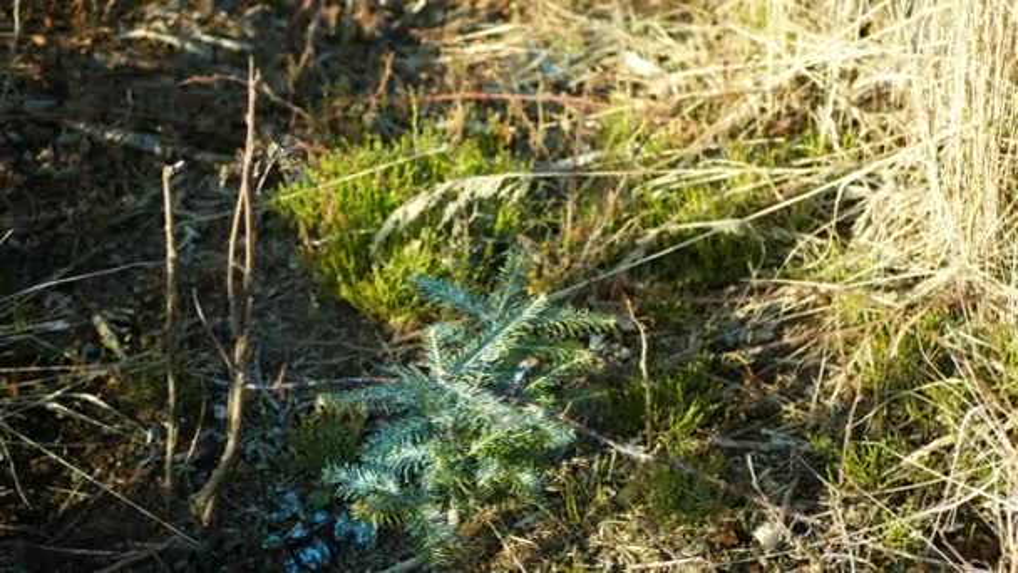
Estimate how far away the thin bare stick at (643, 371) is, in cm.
299.4
